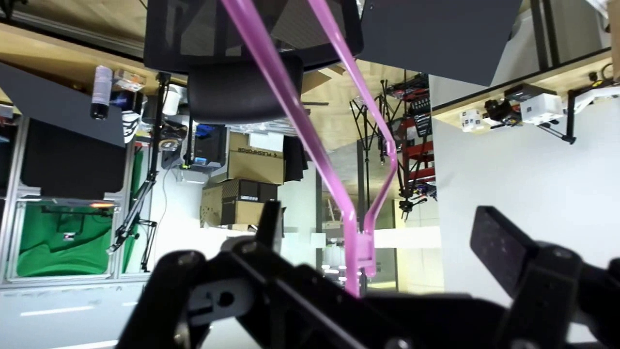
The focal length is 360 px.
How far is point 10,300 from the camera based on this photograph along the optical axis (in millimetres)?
2908

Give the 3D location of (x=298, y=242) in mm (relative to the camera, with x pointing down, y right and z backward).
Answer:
(875, -174, -4726)

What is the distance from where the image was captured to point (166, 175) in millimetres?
3867

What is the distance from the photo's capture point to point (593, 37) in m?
1.751

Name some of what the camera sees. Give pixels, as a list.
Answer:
- thin pink coat hanger [310,130]

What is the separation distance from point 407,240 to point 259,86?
11.064ft

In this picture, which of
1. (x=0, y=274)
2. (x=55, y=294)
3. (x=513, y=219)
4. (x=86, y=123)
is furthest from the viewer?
(x=55, y=294)

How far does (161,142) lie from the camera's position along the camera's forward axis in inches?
59.36

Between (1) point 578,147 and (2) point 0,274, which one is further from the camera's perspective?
(2) point 0,274

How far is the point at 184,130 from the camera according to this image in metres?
1.592

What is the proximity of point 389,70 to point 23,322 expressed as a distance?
369.0cm

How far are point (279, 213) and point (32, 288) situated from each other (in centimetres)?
372.9

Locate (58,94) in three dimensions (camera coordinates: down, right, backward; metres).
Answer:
(-0.311, -0.963, -1.354)

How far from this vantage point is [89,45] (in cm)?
119.9

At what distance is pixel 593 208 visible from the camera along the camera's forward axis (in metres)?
1.799

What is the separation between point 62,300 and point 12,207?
1.479 meters

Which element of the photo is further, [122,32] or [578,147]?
[122,32]

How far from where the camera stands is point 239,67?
79.3 cm
